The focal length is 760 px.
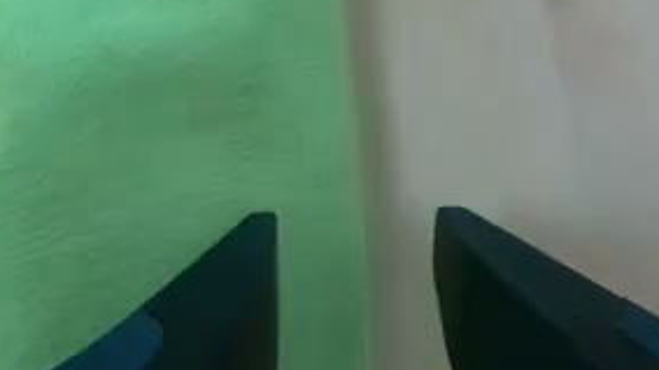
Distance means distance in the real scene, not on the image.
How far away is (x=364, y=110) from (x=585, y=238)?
43mm

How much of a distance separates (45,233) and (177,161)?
2.5 centimetres

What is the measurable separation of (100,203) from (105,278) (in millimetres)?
12

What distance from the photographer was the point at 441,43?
0.134 m

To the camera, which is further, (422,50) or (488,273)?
(422,50)

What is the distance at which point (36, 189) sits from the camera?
4.89 inches

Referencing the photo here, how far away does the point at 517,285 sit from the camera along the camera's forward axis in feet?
0.268

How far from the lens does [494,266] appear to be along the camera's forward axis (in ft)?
0.284

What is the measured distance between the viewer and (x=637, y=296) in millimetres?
120

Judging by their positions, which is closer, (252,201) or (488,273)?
(488,273)

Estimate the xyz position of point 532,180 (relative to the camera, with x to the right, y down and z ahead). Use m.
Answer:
(0.033, -0.001, 0.127)

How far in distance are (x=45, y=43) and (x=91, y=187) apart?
0.094ft

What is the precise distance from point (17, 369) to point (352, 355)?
0.055 m

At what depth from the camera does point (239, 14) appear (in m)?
0.132

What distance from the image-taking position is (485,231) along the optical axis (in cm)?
9.8

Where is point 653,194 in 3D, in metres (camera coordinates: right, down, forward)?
(0.050, 0.001, 0.120)

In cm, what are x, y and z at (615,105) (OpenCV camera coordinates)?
(4.6, -1.3, 12.3)

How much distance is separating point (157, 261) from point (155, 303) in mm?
52

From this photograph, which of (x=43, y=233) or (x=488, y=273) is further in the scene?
(x=43, y=233)

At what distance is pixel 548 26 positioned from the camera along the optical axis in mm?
127

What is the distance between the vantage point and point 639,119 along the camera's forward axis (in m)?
0.121
